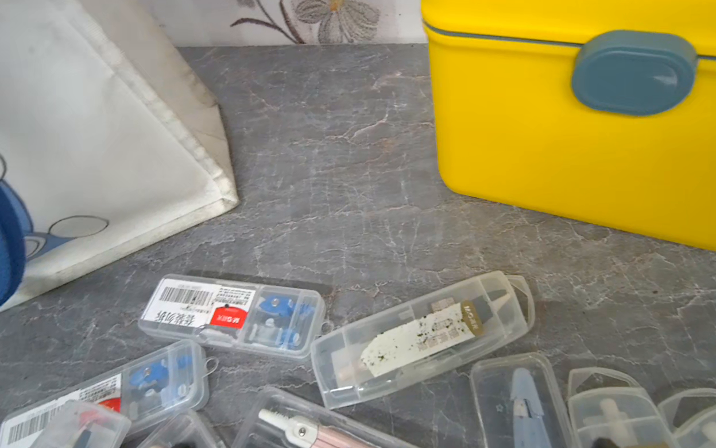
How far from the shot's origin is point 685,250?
23.6 cm

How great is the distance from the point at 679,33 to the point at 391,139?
0.224 metres

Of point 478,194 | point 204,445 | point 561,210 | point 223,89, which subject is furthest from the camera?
point 223,89

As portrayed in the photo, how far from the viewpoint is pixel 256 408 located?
239 millimetres

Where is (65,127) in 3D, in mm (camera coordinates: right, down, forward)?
(-174, -53, 249)

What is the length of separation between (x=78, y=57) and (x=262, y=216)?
0.486ft

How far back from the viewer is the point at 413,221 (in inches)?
11.66

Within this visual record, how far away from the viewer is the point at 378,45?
450mm

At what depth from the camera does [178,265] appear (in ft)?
1.050

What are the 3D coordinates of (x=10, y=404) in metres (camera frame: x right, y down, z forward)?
(-0.241, 0.118, 0.282)

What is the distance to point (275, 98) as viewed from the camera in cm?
42.7

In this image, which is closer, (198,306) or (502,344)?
(502,344)

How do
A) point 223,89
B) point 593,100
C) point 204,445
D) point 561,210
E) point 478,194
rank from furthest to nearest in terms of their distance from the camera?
point 223,89, point 478,194, point 561,210, point 204,445, point 593,100

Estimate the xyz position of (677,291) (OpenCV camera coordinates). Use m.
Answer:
(0.197, 0.039, 0.223)

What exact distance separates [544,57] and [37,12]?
256 mm

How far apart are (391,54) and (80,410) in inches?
15.46

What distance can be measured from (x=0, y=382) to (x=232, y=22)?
16.08 inches

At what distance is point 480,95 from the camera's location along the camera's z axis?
215 mm

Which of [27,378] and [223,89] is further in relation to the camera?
[223,89]

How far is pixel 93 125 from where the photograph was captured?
10.09 inches

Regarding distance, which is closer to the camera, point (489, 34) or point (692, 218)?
point (489, 34)

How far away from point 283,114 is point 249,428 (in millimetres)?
280

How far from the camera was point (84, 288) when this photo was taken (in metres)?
0.328
